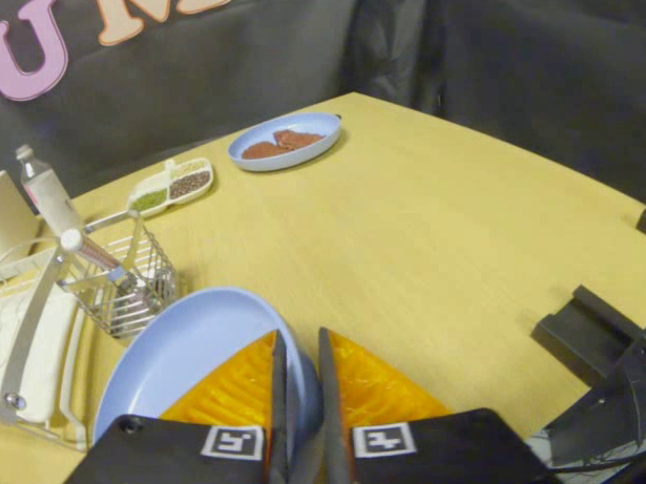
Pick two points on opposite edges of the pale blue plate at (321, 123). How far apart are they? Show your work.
Real span: about 20.6 cm
Edges: (232, 159), (340, 123)
Apparent span = sqrt((340 - 232)^2 + (159 - 123)^2) = 114 px
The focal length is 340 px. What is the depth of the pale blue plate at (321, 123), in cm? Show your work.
Distance = focal length * real span / apparent span = 340 * 20.6 / 114 = 61.4 cm
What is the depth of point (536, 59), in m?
0.648
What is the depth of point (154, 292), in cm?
27.2
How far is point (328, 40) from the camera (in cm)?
80.3
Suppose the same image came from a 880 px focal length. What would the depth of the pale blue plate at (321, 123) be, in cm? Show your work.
Distance = focal length * real span / apparent span = 880 * 20.6 / 114 = 159.0 cm
